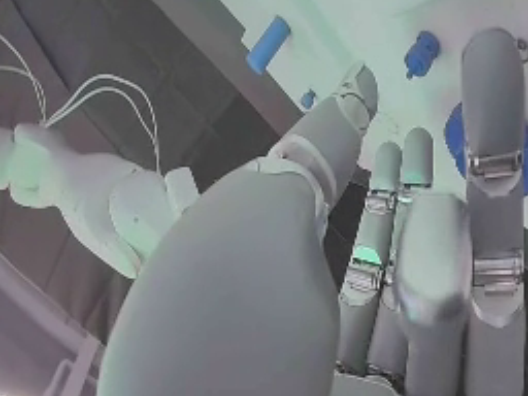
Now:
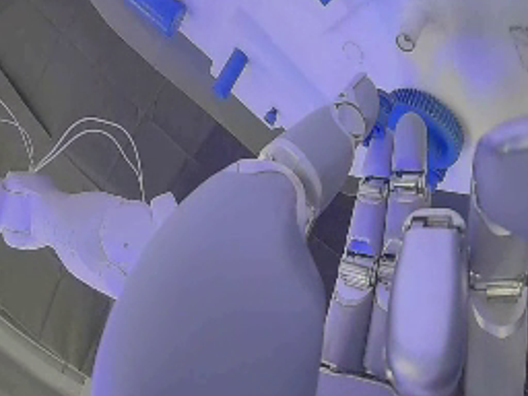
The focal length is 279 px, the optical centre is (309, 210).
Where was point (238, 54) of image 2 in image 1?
[279, 24]
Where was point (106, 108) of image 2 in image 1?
[126, 66]
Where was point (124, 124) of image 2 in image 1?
[143, 86]
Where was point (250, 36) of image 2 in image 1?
[297, 4]
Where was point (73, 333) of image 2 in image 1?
[76, 289]
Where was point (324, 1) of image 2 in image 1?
out of view
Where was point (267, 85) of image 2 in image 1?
[308, 64]
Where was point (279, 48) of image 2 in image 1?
[333, 23]
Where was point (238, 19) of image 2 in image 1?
out of view
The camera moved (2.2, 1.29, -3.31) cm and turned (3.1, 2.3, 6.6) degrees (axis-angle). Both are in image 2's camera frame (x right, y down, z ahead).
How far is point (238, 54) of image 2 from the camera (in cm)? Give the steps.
Same point in image 1: (279, 24)
Lens distortion: too large to triangulate
Depth by eye: about 24.1 cm
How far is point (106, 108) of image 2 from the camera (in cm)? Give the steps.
Same point in image 1: (126, 66)
Lens distortion: too large to triangulate
Depth by eye: about 110.1 cm
